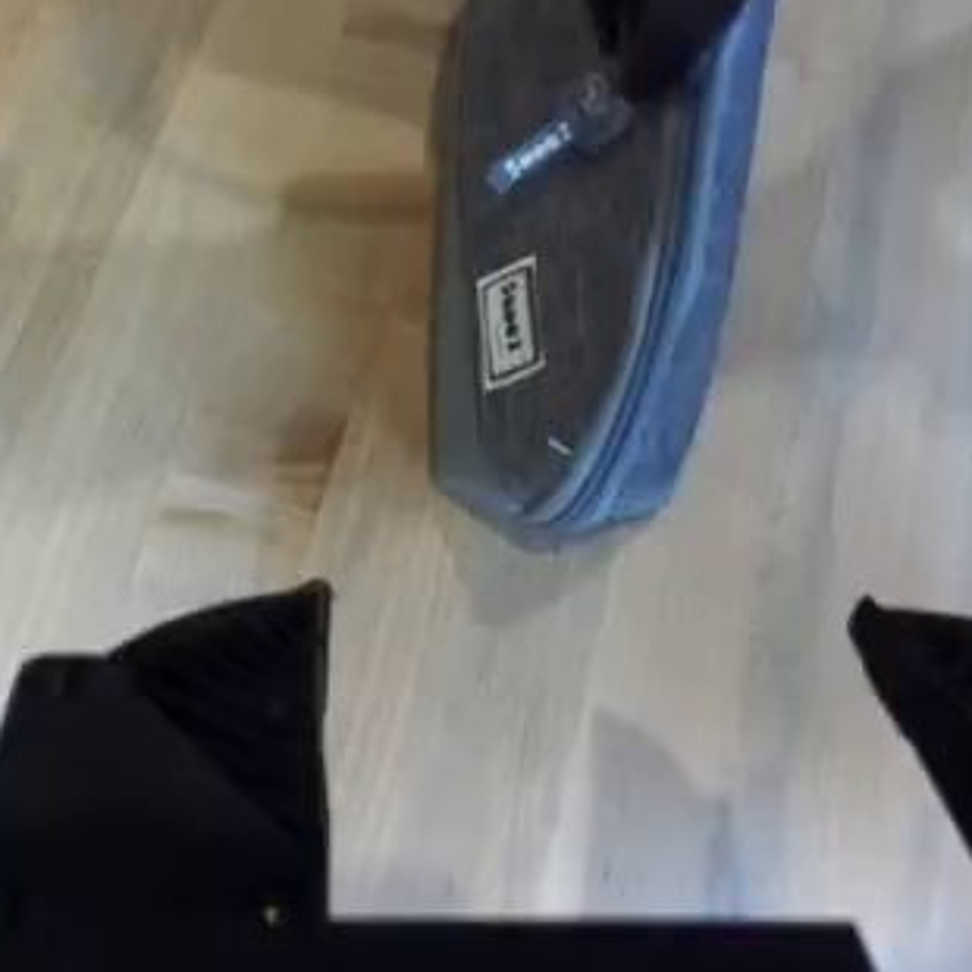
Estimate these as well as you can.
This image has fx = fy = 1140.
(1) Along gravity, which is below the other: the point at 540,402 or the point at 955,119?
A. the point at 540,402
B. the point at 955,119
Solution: B.
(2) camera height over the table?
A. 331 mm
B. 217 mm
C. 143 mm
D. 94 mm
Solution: A.
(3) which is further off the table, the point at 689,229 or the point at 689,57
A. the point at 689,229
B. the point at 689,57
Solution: B.
